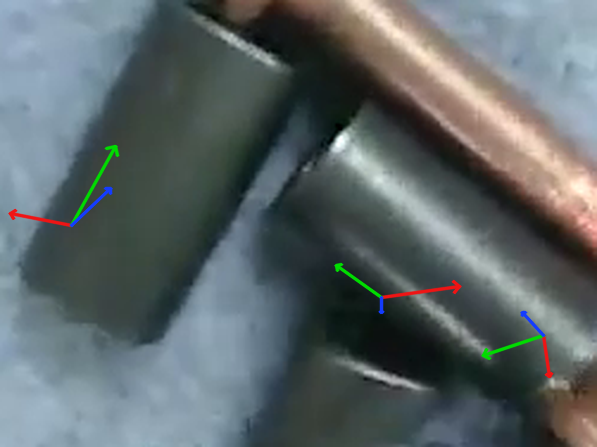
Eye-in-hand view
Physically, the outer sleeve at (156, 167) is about 34 mm in length.
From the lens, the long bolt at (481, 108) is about 111 mm away.
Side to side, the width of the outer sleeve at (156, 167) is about 17 mm.
